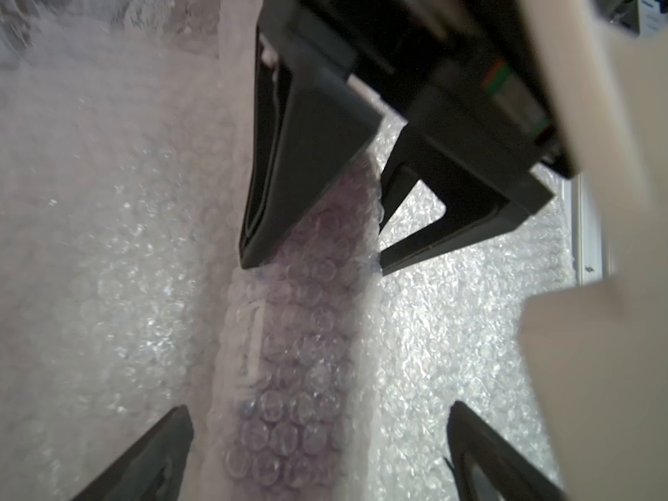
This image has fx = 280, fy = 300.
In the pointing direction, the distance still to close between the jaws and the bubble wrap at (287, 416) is 1 centimeter.
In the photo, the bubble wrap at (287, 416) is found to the left of the gripper.
